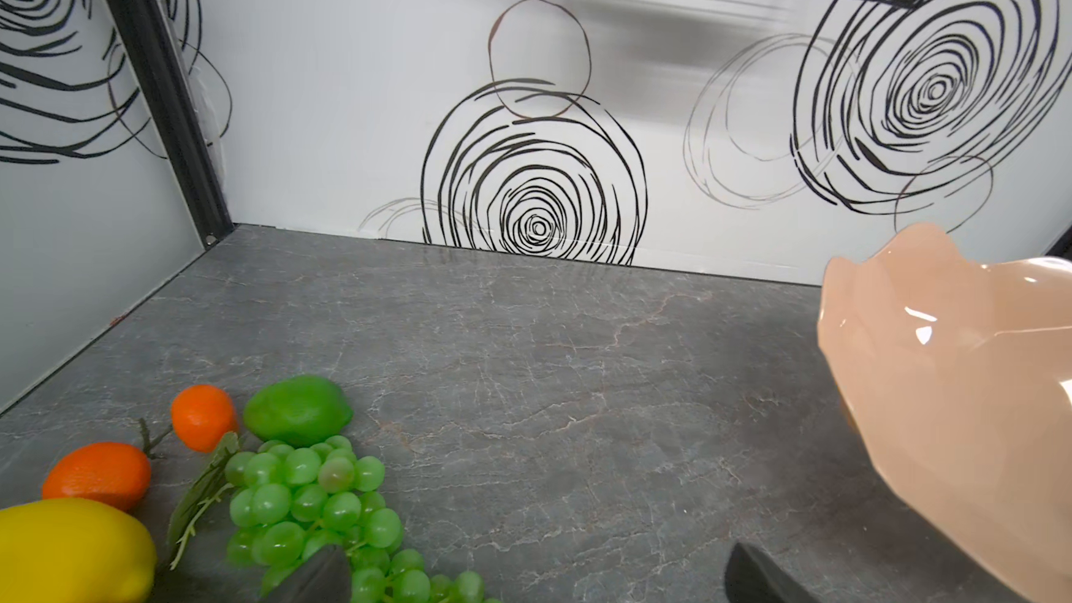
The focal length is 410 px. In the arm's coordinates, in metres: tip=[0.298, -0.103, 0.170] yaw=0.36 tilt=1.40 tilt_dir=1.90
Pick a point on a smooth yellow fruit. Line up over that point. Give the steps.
Smooth yellow fruit: at (59, 586)
Where the gripper would land: below the image
Error right in the image: about -0.195 m
Error up in the image: about 0.040 m
Image right, in the arm's axes = (cos(yaw), sin(yaw)) = (cos(0.36), sin(0.36)) = (0.936, 0.352)
Image up, in the arm's axes = (-sin(yaw), cos(yaw)) = (-0.352, 0.936)
Move = error right * image right + error up * image up = -0.195 * (0.936, 0.352) + 0.040 * (-0.352, 0.936) = (-0.197, -0.031) m
New position = tip + move = (0.298, -0.103) + (-0.197, -0.031) = (0.101, -0.134) m
Length of the move = sqrt((-0.197)^2 + (-0.031)^2) = 0.199 m
Lined up already (within 0.02 m)? 0.199 >= 0.02, so no
